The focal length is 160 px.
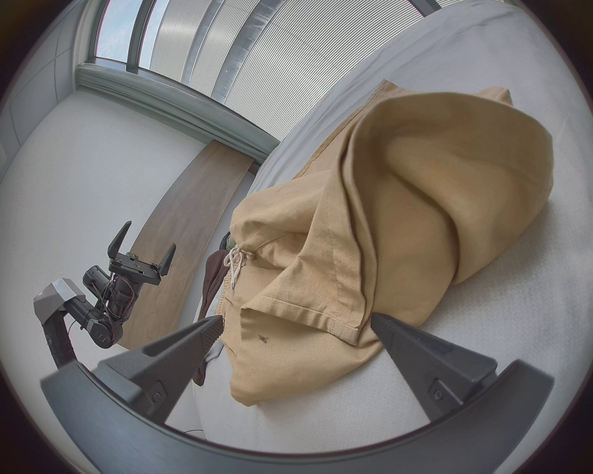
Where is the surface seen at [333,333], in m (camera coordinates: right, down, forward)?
(0.026, 0.065, 0.098)

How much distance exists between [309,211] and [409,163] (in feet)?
0.26

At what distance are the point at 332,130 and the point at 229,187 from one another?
3.073 ft

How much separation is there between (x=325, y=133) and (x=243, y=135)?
0.99m

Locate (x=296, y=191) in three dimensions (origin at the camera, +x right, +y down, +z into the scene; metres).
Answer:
(0.000, -0.057, 0.193)

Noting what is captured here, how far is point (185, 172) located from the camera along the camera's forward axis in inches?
35.58

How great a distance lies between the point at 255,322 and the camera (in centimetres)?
12.4

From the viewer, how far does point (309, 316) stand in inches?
4.15

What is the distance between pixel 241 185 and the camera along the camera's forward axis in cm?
111.0

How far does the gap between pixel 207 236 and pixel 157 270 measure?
66.5 cm

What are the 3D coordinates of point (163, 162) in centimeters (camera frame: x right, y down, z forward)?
(-95.5, -54.4, 88.3)

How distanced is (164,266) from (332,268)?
34.2 centimetres

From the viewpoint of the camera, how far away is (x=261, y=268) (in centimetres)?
25.2

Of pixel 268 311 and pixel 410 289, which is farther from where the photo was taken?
pixel 268 311

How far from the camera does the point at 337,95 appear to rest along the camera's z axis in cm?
43.5

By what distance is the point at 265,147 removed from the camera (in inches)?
44.27

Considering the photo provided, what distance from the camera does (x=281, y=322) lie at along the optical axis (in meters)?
0.12

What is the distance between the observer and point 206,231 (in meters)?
0.89

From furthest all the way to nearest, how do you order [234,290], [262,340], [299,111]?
[299,111]
[234,290]
[262,340]

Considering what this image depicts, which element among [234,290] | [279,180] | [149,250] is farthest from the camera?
[149,250]

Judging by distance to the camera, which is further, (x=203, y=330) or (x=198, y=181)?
(x=198, y=181)

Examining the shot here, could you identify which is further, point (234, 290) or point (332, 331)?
point (234, 290)

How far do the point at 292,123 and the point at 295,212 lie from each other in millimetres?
1200
